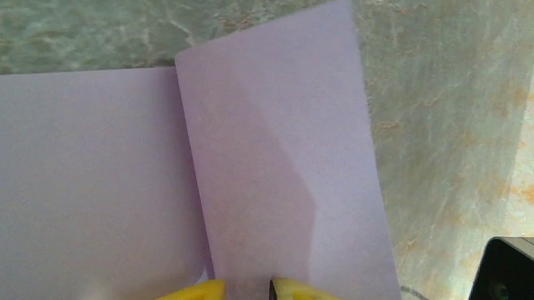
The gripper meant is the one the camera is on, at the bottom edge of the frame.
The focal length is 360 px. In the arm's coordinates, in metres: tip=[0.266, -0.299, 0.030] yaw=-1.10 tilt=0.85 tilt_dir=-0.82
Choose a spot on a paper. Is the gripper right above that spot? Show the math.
Paper: at (274, 98)
Spot straight below the gripper: (249, 298)
Offset right in the image ≈ 0.003 m
Offset up in the image ≈ 0.051 m
Image right, in the arm's axes = (cos(yaw), sin(yaw)) = (cos(-1.10), sin(-1.10)) = (0.454, -0.891)
Image up, in the arm's axes = (-sin(yaw), cos(yaw)) = (0.891, 0.454)
Move = offset right × image right + offset up × image up = 0.003 × (0.454, -0.891) + 0.051 × (0.891, 0.454) = (0.047, 0.020) m
New position = tip + move = (0.266, -0.299) + (0.047, 0.020) = (0.313, -0.279) m
Distance to move = √(0.047² + 0.020²) = 0.051 m
Lined up (within 0.02 m)? 0.051 ≥ 0.02, so no
